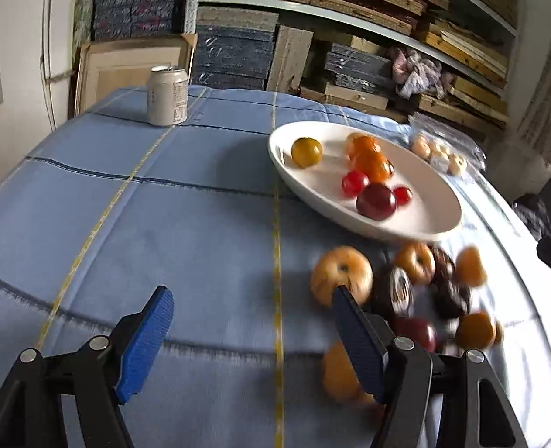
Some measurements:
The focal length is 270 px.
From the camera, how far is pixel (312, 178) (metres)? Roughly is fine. 0.31 metres.
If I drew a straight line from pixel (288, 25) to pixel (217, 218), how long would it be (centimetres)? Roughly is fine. 133 centimetres.
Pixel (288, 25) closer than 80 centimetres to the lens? Nope.
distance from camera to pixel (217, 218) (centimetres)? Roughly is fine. 24 centimetres.
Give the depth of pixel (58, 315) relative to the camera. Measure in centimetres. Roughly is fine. 13 centimetres.
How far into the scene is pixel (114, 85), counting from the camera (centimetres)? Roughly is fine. 103 centimetres.
